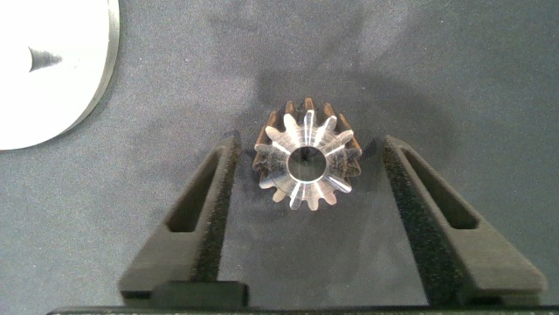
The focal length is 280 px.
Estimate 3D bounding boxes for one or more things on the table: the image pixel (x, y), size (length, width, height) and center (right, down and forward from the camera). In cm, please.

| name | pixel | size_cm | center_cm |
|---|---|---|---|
| metal gear | [308, 156] | [3.9, 3.9, 2.9] | [1.1, -0.3, 12.1] |

